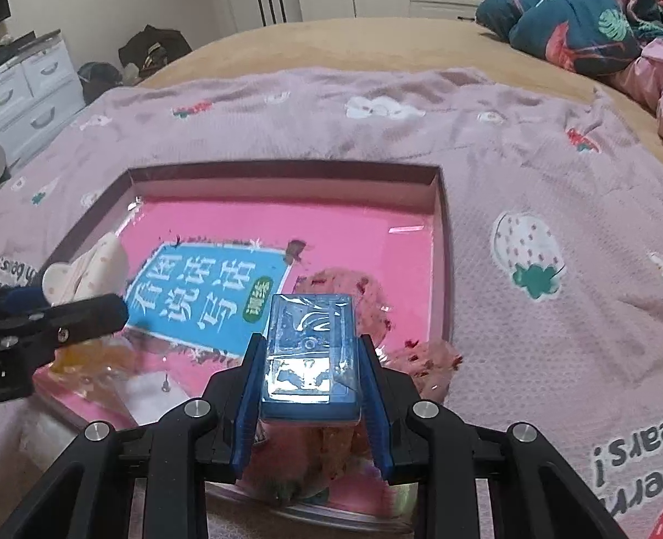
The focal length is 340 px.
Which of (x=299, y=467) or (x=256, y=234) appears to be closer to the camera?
(x=299, y=467)

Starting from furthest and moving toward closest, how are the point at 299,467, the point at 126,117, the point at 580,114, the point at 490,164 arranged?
the point at 126,117 → the point at 580,114 → the point at 490,164 → the point at 299,467

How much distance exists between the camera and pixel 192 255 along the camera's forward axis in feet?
0.800

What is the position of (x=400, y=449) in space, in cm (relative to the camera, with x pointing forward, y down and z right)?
(6.7, 4.0, 1.6)

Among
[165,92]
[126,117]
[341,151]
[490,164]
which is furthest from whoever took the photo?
[165,92]

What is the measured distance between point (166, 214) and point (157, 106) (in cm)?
34.8

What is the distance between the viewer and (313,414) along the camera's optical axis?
3.71 inches

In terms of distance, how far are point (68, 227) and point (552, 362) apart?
451 mm

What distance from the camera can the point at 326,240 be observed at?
0.795 feet

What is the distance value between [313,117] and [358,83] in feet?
0.397

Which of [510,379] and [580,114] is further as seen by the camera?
[580,114]

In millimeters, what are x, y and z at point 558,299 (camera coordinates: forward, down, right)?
(176, 20, 143)

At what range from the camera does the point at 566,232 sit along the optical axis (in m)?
0.207

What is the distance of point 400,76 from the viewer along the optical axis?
428mm

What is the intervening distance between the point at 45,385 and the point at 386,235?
280 millimetres

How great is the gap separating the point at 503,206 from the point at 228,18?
11.382ft

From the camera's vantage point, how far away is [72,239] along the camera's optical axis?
0.238 m

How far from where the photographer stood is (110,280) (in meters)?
0.151

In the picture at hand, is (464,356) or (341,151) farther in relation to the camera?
(341,151)

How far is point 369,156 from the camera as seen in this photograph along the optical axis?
30.1 cm

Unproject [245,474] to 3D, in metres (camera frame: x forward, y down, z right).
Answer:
(0.115, 0.083, -0.033)

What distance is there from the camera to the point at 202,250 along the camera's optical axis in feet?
0.806

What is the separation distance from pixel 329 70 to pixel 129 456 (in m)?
0.563
